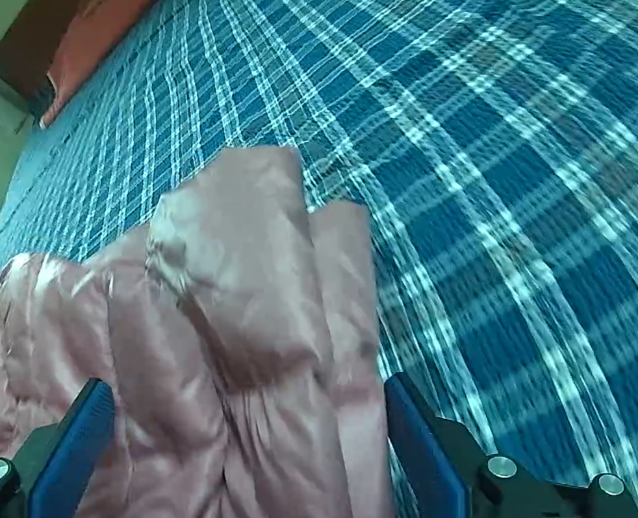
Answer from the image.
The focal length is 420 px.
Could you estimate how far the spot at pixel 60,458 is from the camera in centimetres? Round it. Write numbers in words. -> seven centimetres
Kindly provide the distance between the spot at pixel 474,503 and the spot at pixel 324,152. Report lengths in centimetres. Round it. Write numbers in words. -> twenty centimetres
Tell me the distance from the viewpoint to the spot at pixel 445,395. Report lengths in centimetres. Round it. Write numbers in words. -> fourteen centimetres
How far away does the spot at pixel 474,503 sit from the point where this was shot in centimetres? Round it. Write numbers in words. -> seven centimetres
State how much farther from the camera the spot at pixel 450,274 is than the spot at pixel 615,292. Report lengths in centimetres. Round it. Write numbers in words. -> four centimetres
